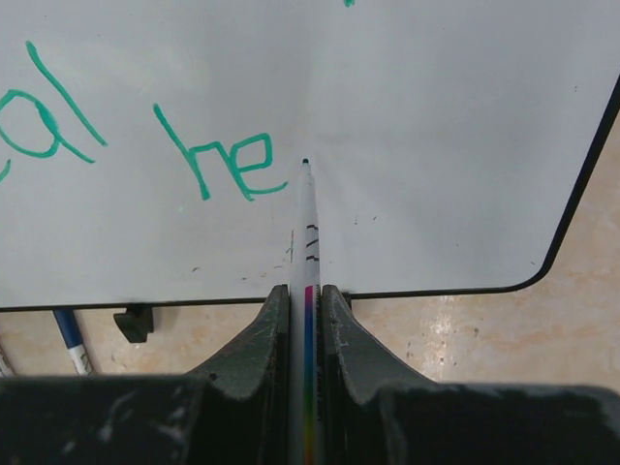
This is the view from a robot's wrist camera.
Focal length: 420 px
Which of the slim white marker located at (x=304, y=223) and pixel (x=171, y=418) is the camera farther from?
the slim white marker located at (x=304, y=223)
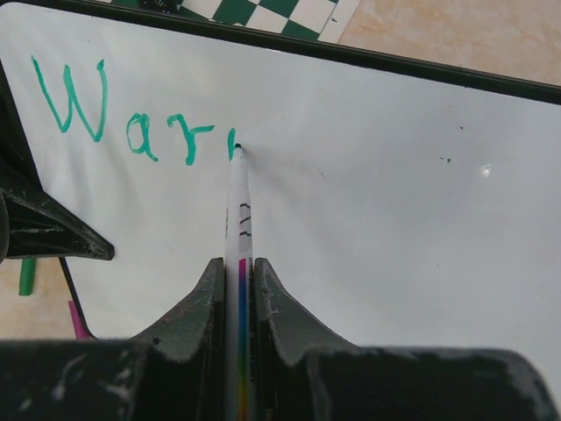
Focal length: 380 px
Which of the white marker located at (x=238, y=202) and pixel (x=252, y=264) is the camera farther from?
the white marker located at (x=238, y=202)
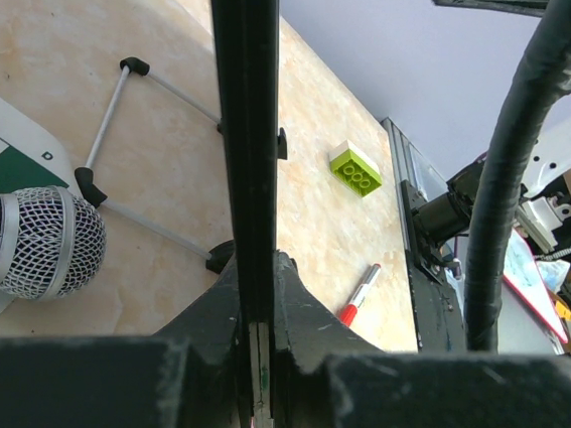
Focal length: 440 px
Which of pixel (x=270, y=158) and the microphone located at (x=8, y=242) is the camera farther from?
the microphone located at (x=8, y=242)
